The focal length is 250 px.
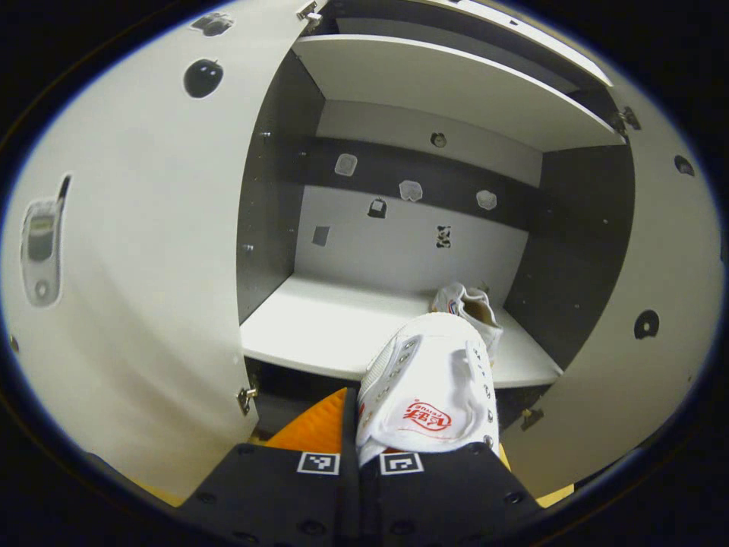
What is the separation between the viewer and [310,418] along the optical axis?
100mm

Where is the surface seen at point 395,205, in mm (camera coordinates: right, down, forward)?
(60, -150, 452)

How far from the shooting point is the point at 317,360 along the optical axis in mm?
258

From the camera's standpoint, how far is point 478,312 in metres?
0.33

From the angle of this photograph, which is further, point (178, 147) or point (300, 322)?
point (300, 322)

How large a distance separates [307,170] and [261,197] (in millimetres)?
188

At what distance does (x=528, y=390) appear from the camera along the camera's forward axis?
304mm

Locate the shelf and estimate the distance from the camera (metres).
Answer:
(321, 334), 0.311 metres

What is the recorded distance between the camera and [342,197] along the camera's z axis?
44.9 cm

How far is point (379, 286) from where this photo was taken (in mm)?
515

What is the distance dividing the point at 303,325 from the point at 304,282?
0.17 m

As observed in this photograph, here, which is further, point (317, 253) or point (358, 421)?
point (317, 253)

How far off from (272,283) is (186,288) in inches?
9.84

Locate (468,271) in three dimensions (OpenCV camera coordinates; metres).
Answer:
(0.226, -0.005, 0.495)

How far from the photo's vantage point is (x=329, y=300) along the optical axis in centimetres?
41.8

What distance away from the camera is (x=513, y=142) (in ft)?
1.25

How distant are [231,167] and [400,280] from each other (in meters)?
0.41
